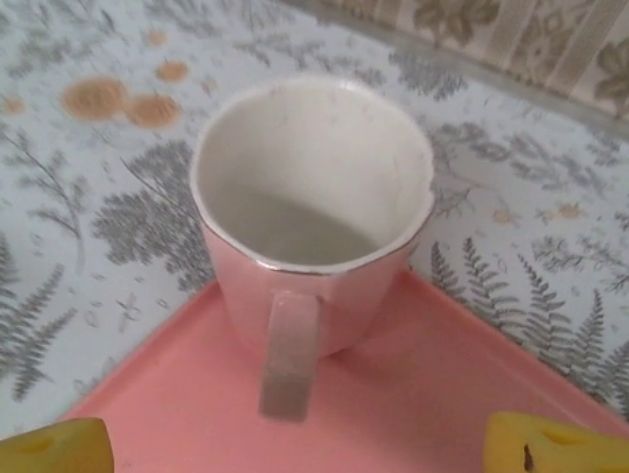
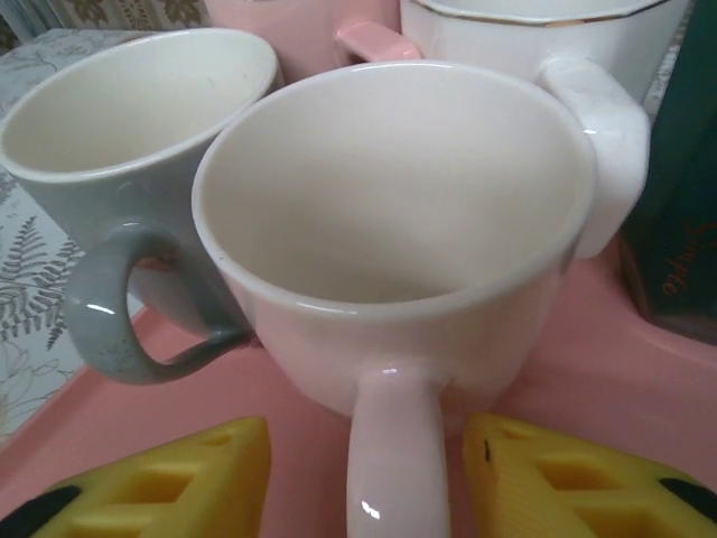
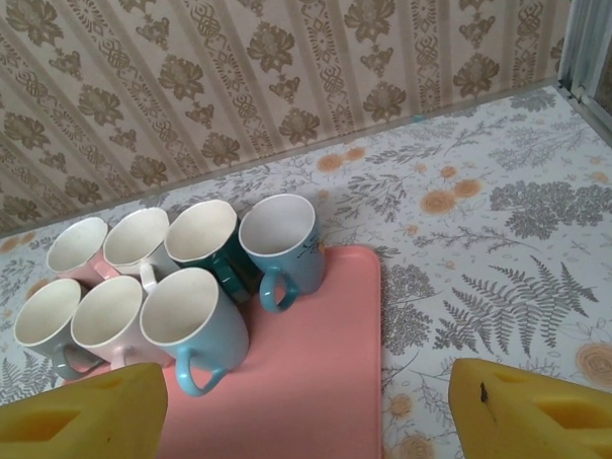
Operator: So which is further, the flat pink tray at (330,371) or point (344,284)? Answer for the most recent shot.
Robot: point (344,284)
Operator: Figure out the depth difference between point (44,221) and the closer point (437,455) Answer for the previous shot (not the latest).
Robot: about 20.1 centimeters
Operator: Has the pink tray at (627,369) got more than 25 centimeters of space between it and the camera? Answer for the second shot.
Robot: no
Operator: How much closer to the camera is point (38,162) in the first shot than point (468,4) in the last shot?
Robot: 21.4 centimeters
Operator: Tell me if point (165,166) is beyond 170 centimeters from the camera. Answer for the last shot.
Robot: no
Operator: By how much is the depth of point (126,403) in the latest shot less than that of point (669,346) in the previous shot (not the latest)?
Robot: 8.6 centimeters
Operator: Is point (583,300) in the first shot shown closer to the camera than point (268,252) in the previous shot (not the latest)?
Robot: no
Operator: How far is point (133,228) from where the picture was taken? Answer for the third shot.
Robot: about 46.8 centimeters
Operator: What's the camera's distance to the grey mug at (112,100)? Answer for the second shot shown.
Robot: about 14.9 centimeters
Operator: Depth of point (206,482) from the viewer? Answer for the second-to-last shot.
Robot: about 6.5 centimeters
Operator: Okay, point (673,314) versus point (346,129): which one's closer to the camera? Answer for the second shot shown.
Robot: point (346,129)
